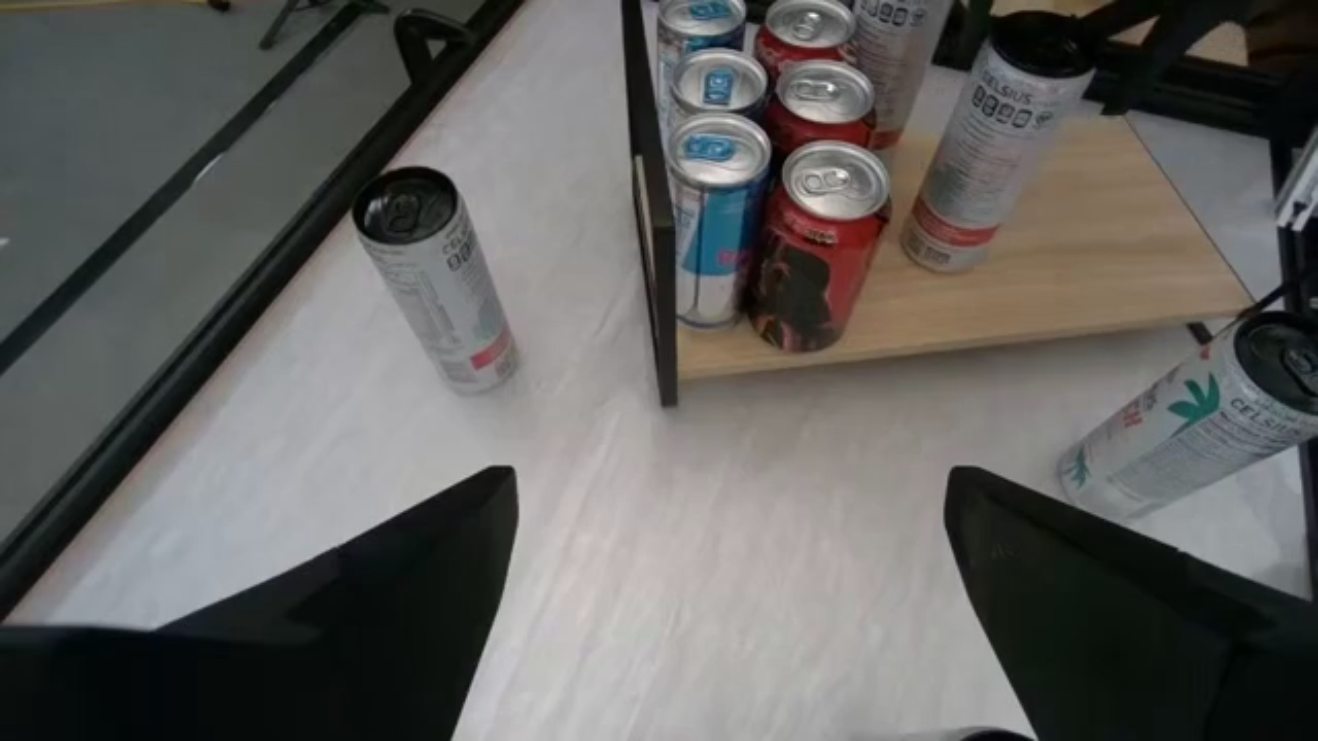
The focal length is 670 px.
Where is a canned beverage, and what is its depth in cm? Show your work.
Pixel: (408, 208)
Endpoints: (395, 301), (482, 258)
Size in the image = √((482 − 395)² + (301 − 258)²) = 97 px
True size ≈ 5.3 cm
Depth = focal length × true size ÷ size in the image = 670 × 5.3 ÷ 97 = 36.6 cm
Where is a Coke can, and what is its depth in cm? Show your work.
Pixel: (820, 106)
Endpoints: (766, 118), (872, 95)
Size in the image = √((872 − 766)² + (118 − 95)²) = 108 px
True size ≈ 6.1 cm
Depth = focal length × true size ÷ size in the image = 670 × 6.1 ÷ 108 = 37.8 cm
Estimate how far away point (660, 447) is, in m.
0.44
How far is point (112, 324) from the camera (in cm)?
150.6
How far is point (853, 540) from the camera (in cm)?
41.1
